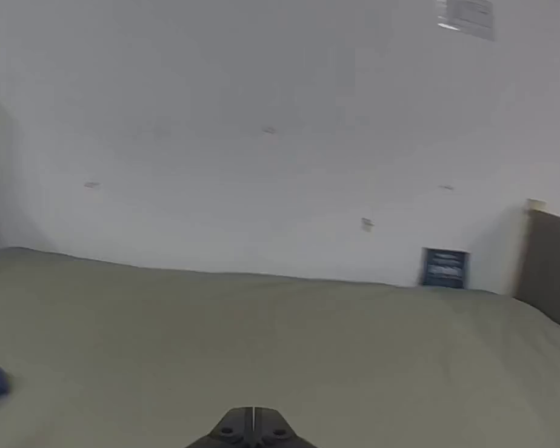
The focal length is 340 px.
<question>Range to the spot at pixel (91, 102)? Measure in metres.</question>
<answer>approximately 1.084 m</answer>
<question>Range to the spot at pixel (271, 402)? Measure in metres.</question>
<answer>approximately 0.497 m</answer>
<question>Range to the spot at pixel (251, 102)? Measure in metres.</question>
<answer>approximately 1.075 m</answer>
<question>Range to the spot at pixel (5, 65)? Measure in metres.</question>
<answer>approximately 1.049 m</answer>
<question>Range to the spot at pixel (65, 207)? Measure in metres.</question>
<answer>approximately 1.163 m</answer>
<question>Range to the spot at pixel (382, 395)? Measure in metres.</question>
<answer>approximately 0.528 m</answer>
